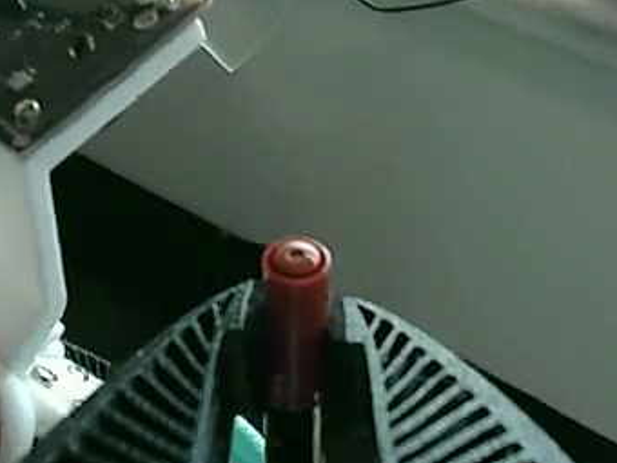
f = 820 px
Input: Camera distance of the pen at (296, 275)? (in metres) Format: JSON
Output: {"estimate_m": 0.126}
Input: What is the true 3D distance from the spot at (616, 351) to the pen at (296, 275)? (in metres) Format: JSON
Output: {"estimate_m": 0.490}
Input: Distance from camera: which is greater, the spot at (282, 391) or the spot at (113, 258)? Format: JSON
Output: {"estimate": "spot at (113, 258)"}
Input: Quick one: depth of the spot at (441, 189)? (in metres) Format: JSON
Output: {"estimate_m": 0.565}
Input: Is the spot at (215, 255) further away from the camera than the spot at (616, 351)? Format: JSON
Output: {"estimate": true}
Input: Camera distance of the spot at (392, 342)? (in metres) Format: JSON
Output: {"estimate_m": 0.121}
